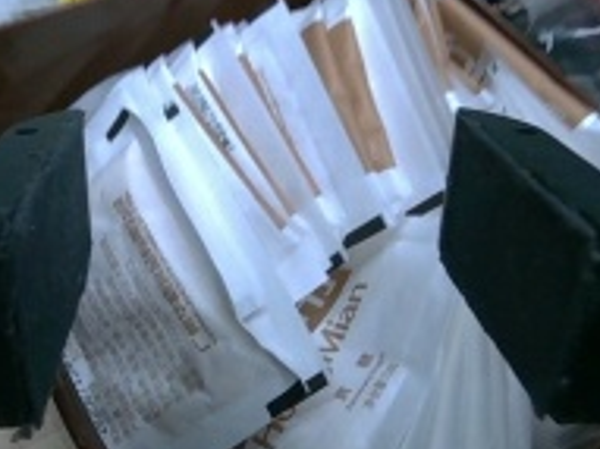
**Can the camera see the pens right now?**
Nope

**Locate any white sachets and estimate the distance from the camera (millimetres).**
(249, 274), 134 mm

